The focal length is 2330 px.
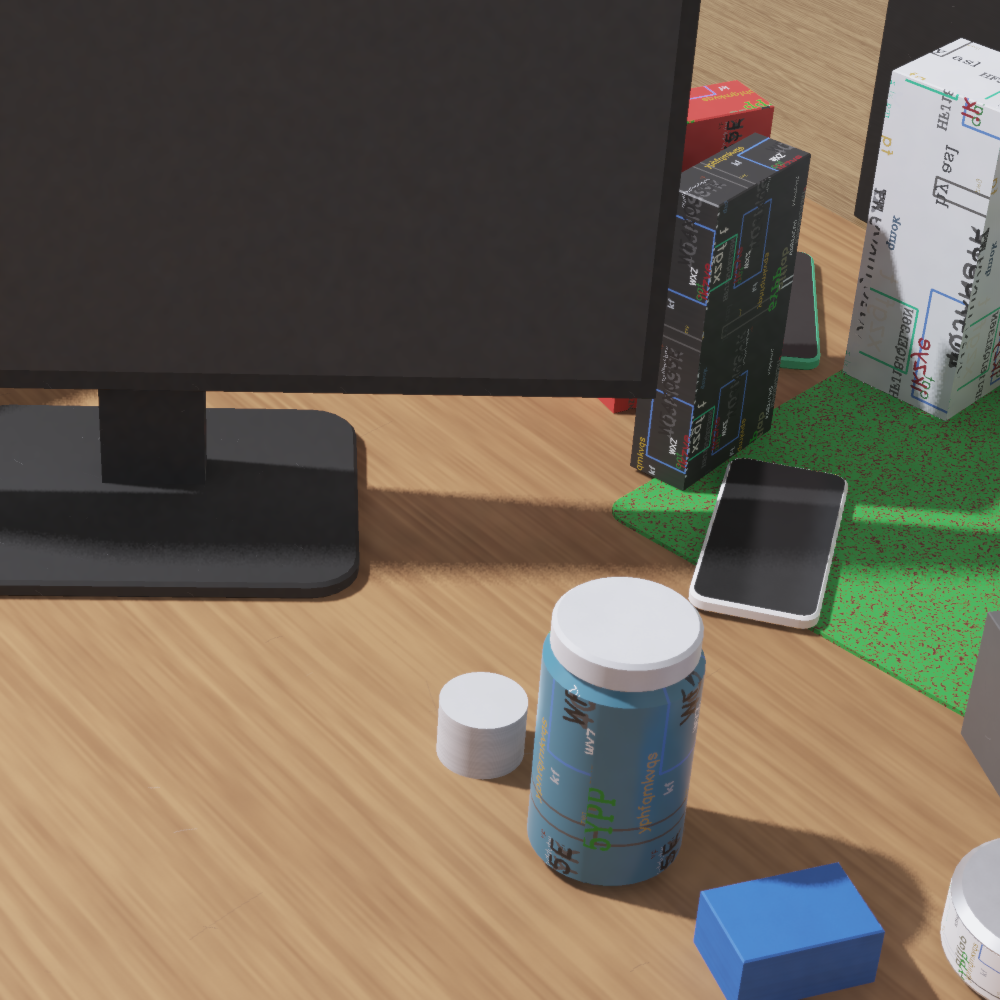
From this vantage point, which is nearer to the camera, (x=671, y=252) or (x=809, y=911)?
(x=809, y=911)

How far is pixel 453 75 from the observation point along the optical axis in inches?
44.27

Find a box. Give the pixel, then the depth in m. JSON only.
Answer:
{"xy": [788, 935], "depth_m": 0.974}

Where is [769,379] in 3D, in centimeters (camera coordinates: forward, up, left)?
(132.5, 6.8, -15.3)

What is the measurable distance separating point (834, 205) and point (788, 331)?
172.7cm

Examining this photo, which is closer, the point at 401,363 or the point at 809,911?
the point at 809,911

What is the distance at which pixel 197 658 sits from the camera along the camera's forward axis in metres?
1.15

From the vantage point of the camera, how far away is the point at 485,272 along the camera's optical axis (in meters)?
1.19

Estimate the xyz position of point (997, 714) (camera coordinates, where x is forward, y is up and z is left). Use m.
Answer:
(1.092, -0.100, -0.233)

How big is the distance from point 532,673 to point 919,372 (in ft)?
1.16

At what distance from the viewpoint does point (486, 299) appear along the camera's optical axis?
3.923 ft

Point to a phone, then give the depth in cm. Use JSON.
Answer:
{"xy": [770, 543], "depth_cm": 124.5}

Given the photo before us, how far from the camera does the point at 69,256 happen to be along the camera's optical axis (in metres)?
1.17

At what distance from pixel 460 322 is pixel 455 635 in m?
0.16

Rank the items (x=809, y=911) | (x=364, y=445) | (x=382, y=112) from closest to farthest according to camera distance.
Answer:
1. (x=809, y=911)
2. (x=382, y=112)
3. (x=364, y=445)

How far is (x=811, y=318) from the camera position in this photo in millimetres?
1455

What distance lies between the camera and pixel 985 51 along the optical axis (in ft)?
4.36

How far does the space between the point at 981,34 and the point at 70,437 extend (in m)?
1.81

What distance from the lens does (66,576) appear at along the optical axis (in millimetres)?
1186
